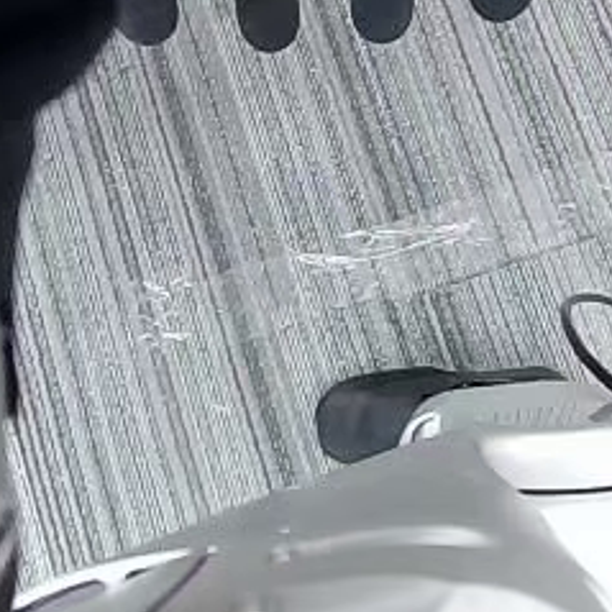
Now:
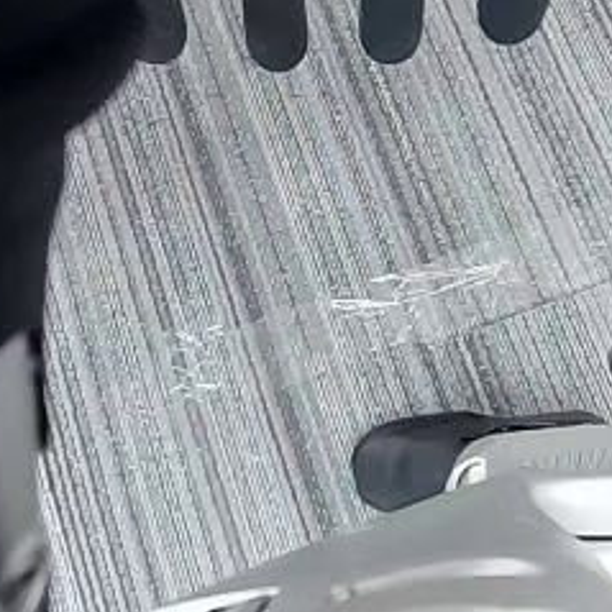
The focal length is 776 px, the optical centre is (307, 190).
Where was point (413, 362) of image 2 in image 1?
[379, 317]
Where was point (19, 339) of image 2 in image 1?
on the gripper
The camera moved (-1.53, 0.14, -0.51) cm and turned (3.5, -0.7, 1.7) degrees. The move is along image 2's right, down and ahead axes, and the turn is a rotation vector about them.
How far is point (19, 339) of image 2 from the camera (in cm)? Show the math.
Same point in image 1: it moves with the camera, so can't triangulate
Depth by eye ≈ 7.7 cm
